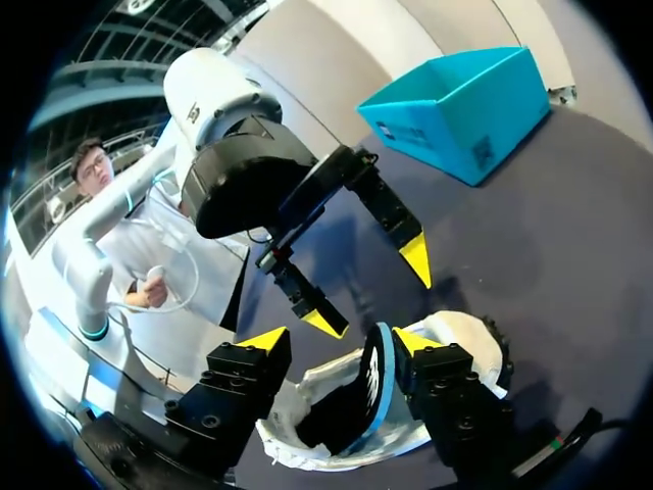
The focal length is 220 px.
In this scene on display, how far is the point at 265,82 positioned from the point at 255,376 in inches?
75.33

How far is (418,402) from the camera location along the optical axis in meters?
0.061

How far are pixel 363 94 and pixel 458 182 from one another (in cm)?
143.3

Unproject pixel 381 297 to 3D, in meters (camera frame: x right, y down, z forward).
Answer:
(0.055, 0.063, 0.284)

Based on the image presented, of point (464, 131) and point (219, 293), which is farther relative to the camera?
point (219, 293)

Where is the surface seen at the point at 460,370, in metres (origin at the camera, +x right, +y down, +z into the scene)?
(0.047, 0.046, 0.065)

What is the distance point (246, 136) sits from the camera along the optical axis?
0.099 m

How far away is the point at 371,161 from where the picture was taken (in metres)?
0.131

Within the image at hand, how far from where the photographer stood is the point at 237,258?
80.1 cm

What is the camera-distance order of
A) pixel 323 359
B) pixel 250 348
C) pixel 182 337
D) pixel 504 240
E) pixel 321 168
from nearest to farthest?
pixel 250 348, pixel 321 168, pixel 504 240, pixel 323 359, pixel 182 337

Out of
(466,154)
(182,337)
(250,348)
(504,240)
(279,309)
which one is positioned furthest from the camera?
(182,337)

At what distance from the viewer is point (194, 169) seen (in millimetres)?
88

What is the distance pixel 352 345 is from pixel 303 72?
1.750m

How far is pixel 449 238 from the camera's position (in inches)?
10.18

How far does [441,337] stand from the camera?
95mm

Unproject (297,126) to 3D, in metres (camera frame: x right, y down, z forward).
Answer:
(-0.365, -1.059, 1.576)

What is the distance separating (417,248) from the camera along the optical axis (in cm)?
13.3

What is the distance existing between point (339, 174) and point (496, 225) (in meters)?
0.212

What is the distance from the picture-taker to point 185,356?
61.14 inches

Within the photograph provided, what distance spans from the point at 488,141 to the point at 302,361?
0.438 metres

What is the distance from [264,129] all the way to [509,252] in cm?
26.3

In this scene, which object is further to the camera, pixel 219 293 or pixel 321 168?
pixel 219 293

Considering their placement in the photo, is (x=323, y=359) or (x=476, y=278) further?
(x=323, y=359)
